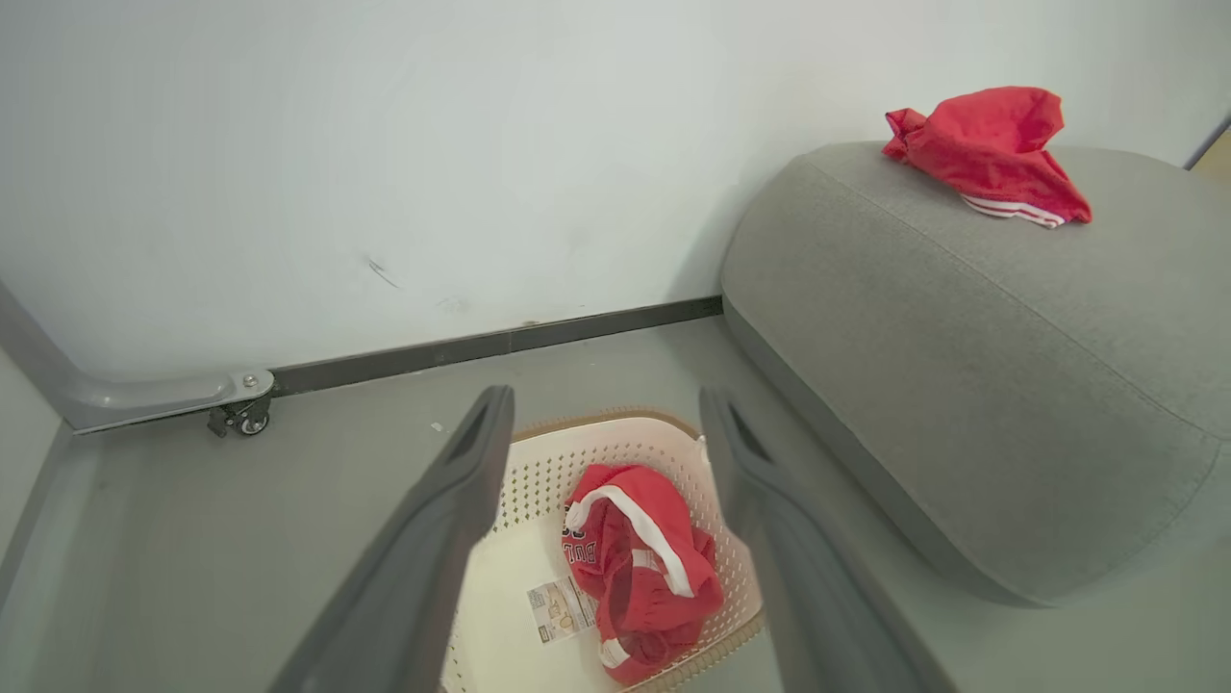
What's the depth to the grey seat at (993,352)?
It's roughly 42.2 cm from the lens.
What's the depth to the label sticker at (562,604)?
It's roughly 47.4 cm from the lens.
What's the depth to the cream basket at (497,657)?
It's roughly 43.3 cm from the lens.
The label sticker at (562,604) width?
About 6.0 cm.
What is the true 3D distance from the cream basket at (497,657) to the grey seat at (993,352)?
Roughly 53.9 cm.
